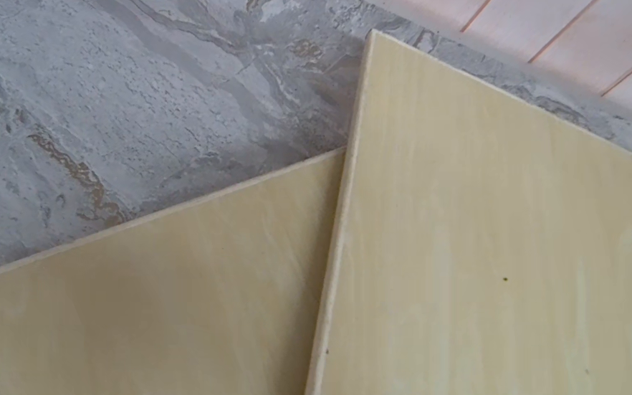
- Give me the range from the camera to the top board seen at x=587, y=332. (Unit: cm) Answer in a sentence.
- The camera's distance to the top board seen at x=587, y=332 comes out to 25.2 cm.
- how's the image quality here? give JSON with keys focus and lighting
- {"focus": "slightly soft", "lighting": "diffuse, no harsh glare"}
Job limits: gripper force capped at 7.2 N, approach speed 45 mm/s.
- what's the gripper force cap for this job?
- 7.2 N
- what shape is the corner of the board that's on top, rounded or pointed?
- Pointed, roughly a right angle
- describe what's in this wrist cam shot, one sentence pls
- Two pale yellow wood-look boards, one overlapping the other, lie on a grey marbled surface, with a pinkish slatted or tiled area in the top right corner.
